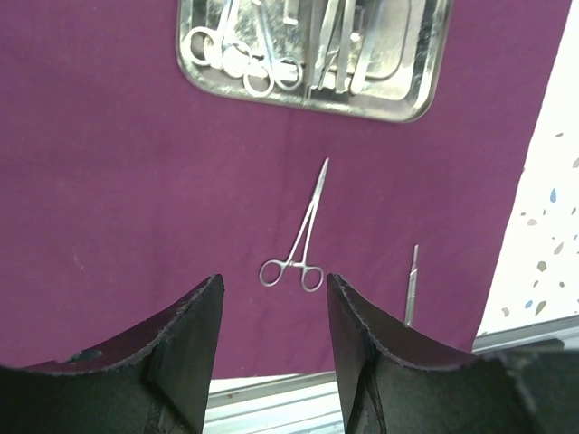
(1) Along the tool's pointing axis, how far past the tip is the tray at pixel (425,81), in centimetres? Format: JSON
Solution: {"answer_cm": 26.0}
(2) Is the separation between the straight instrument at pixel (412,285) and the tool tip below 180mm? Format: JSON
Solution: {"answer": false}
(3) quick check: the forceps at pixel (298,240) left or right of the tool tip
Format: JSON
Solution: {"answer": "right"}
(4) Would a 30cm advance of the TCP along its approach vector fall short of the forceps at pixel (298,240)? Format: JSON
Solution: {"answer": false}
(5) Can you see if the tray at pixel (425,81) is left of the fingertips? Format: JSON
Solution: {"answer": false}
